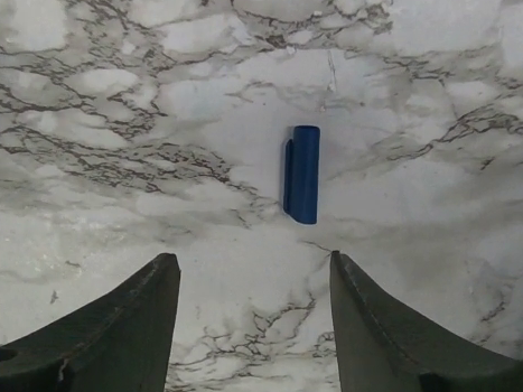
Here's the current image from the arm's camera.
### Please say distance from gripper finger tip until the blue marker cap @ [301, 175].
6.4 centimeters

